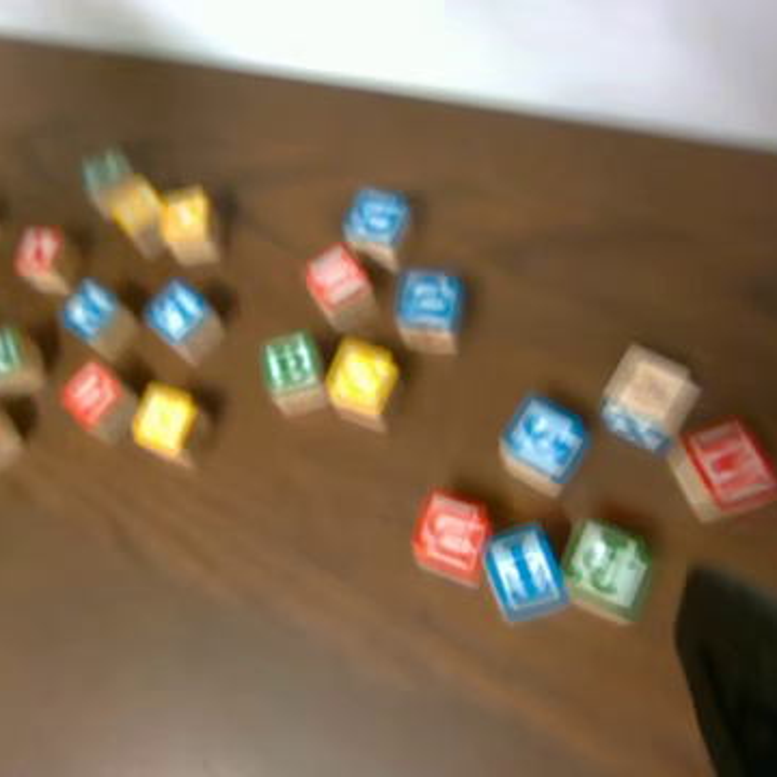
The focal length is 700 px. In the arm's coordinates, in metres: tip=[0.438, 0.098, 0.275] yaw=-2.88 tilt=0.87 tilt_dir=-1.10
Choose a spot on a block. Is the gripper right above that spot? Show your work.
Block: pixel (721, 465)
Spot straight below the gripper: (436, 683)
Gap right in the picture ≈ 0.137 m
Gap up in the picture ≈ 0.092 m
Picture right, in the arm's axes = (cos(yaw), sin(yaw)) = (cos(-2.88), sin(-2.88)) = (-0.966, -0.259)
Picture up, in the arm's axes = (-sin(yaw), cos(yaw)) = (0.259, -0.966)
Move = gap right × picture right + gap up × picture up = 0.137 × (-0.966, -0.259) + 0.092 × (0.259, -0.966) = (-0.109, -0.124) m
New position = tip + move = (0.438, 0.098) + (-0.109, -0.124) = (0.329, -0.026) m
Length of the move = √((-0.109)² + (-0.124)²) = 0.165 m
Lined up (within 0.02 m)? 0.165 ≥ 0.02, so no
